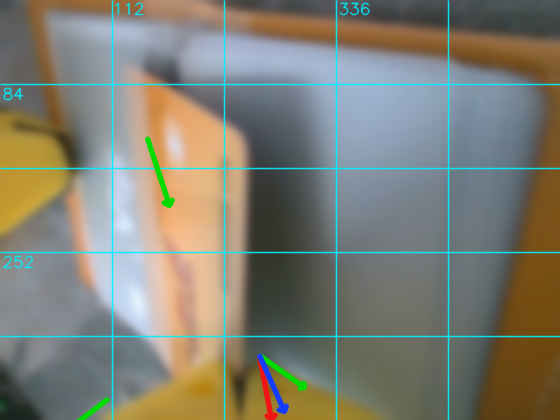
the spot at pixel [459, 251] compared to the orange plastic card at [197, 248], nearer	The spot at pixel [459, 251].
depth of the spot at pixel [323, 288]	9.0 cm.
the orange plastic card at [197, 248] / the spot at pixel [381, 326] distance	3.8 cm.
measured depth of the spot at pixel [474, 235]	6.8 cm.
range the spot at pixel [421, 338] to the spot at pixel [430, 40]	4.6 cm.
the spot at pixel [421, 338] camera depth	7.9 cm.
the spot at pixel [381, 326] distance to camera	8.4 cm.
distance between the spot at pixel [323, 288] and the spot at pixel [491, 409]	3.4 cm.
